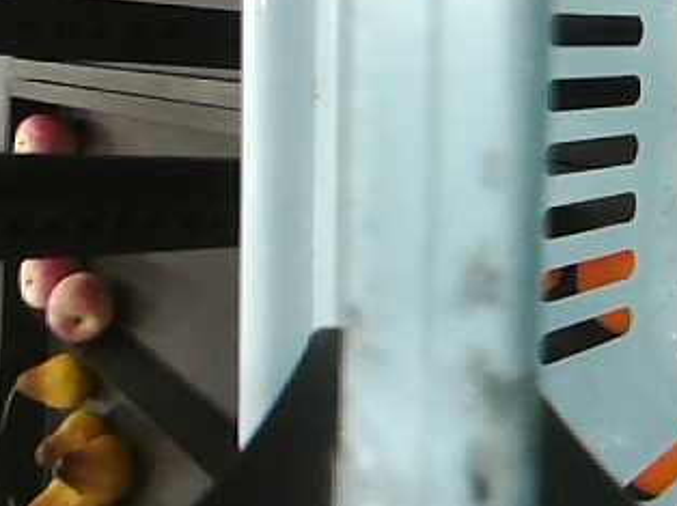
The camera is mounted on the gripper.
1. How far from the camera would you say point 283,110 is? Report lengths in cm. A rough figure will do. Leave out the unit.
21
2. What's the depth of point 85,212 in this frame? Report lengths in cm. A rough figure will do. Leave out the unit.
75
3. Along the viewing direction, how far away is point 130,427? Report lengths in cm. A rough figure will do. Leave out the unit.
135
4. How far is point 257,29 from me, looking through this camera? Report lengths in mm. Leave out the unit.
210
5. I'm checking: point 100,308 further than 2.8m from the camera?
no
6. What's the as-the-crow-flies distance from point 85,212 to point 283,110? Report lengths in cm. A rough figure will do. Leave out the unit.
56
